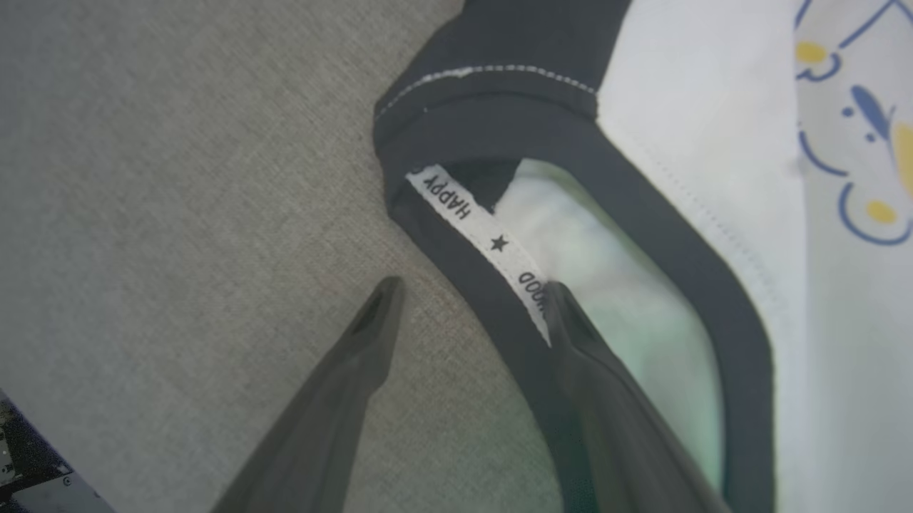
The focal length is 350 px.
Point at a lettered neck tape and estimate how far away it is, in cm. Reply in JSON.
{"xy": [451, 200], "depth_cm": 9.7}
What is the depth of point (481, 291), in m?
0.097
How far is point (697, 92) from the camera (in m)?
0.089
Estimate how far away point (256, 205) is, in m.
0.102
